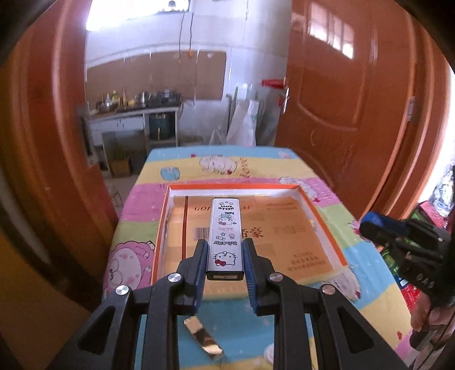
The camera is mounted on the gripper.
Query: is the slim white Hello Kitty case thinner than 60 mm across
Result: Yes.
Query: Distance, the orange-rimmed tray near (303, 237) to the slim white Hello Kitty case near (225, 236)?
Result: ~239 mm.
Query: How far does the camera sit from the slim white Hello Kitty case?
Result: ~123 mm.
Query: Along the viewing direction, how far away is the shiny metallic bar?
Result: ~152 mm.
